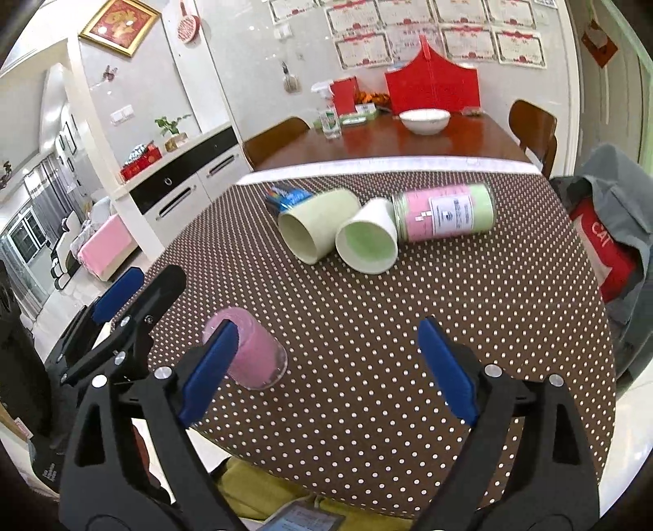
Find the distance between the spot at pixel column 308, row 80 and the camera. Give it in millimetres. 1192 mm
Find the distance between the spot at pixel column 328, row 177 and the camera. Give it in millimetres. 578 mm
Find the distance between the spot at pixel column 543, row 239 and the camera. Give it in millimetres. 265 mm
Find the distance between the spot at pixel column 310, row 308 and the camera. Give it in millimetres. 297 mm
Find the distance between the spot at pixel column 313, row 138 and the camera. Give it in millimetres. 937 mm
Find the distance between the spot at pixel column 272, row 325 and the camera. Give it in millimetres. 292 mm
